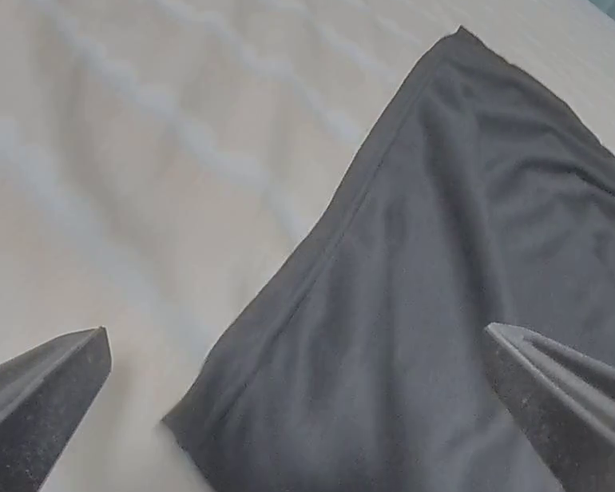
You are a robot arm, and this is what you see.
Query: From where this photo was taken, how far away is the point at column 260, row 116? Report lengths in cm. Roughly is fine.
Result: About 21 cm.
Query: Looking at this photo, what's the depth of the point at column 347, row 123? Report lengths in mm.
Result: About 238 mm.
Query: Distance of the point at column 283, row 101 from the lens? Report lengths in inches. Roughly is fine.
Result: About 9 in.
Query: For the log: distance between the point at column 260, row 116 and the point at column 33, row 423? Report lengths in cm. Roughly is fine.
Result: About 18 cm.
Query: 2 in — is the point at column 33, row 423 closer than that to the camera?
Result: No.
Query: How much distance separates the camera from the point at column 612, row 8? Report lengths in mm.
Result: About 1093 mm.
